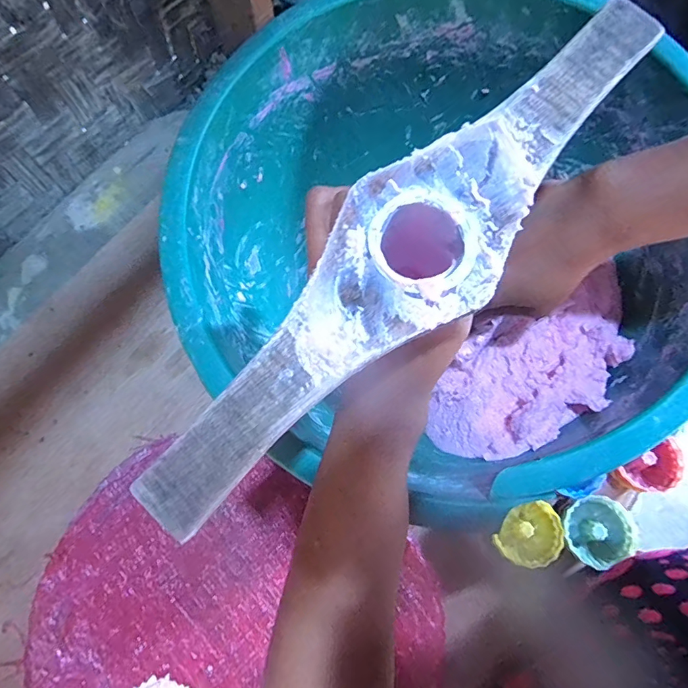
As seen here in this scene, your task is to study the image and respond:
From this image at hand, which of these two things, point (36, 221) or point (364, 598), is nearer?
point (364, 598)

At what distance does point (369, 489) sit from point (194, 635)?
30.3 cm

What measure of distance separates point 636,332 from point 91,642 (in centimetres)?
57.4

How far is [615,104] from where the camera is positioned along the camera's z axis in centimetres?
40.8

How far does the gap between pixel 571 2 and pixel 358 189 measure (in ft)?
1.112

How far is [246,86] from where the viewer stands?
383mm

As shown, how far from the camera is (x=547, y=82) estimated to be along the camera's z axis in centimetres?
19.5

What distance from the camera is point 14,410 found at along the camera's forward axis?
1.592ft

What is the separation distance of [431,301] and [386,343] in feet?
0.081

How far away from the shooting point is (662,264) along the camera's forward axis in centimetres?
39.9

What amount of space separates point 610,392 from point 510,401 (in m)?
0.082

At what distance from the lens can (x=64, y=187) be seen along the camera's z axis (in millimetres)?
640

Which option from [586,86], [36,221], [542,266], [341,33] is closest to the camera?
[586,86]

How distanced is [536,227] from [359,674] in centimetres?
29.9

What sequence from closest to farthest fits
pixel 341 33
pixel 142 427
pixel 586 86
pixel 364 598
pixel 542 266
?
1. pixel 586 86
2. pixel 364 598
3. pixel 542 266
4. pixel 341 33
5. pixel 142 427

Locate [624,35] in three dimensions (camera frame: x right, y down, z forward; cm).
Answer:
(12.4, -13.7, 19.8)

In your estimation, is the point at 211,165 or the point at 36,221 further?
the point at 36,221

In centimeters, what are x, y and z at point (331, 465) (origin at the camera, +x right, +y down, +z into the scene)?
(-0.7, 7.1, 26.2)

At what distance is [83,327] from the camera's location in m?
0.516

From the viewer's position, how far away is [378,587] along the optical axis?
0.263m

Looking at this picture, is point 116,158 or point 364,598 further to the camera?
point 116,158

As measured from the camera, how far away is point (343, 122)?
1.627 feet

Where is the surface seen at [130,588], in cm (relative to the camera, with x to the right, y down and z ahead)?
(-20.6, 23.5, 43.0)
